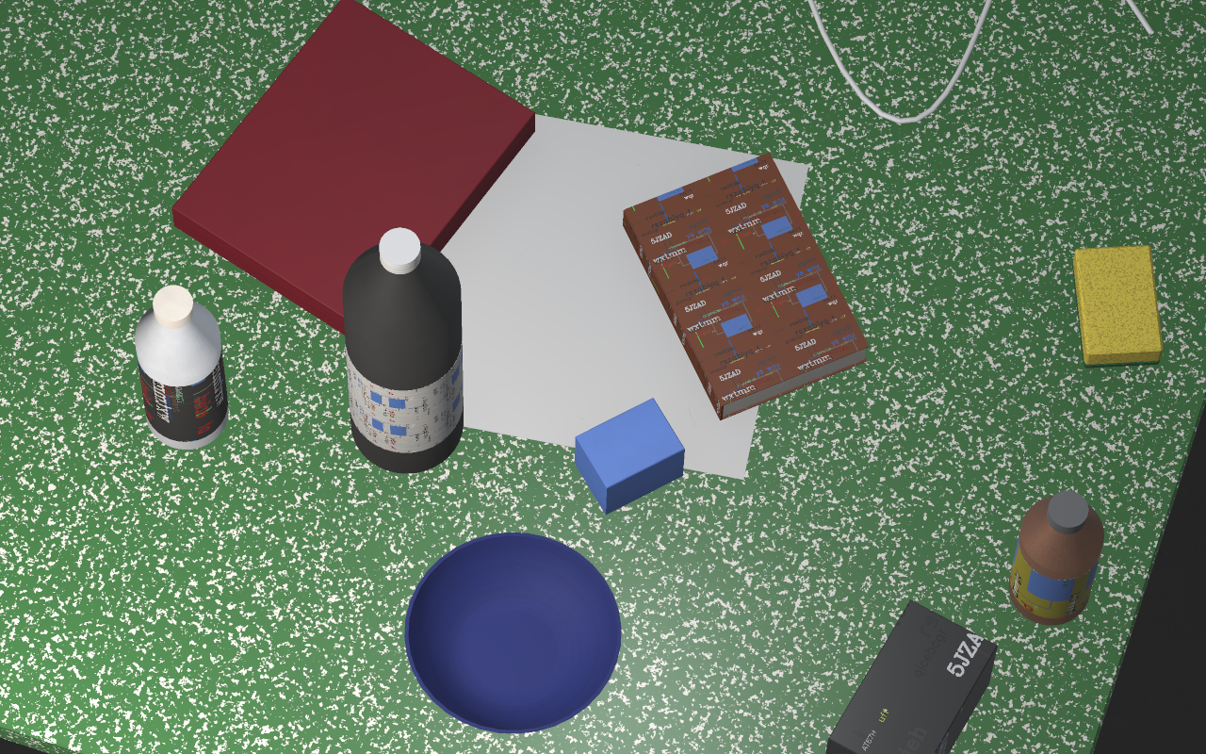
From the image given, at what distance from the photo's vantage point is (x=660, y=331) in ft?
13.72

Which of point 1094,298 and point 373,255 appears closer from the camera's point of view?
point 373,255

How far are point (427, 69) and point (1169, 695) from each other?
1.02 meters

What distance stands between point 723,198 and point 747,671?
1.281 ft

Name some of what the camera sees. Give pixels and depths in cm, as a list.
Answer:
- book [744, 286]: 416.8 cm
- box [351, 158]: 420.1 cm

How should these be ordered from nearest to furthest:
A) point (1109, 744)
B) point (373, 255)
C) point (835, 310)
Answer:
point (373, 255)
point (835, 310)
point (1109, 744)

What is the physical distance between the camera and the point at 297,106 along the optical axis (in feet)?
13.85

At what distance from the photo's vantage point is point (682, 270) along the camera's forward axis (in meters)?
4.17

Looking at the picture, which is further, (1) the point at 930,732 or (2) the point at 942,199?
(2) the point at 942,199

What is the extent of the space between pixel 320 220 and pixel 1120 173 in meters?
0.64

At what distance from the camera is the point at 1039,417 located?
163.61 inches

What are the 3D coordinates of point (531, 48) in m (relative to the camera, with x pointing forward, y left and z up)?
(4.285, 0.057, 0.264)

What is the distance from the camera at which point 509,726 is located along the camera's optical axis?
4.01m

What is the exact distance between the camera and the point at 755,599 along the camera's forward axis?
408.8 centimetres

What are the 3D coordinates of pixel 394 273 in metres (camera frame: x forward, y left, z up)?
(3.871, 0.152, 0.075)

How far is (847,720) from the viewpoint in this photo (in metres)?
3.96

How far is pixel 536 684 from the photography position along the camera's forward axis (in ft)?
13.29

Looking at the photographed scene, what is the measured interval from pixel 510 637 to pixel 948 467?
369 mm
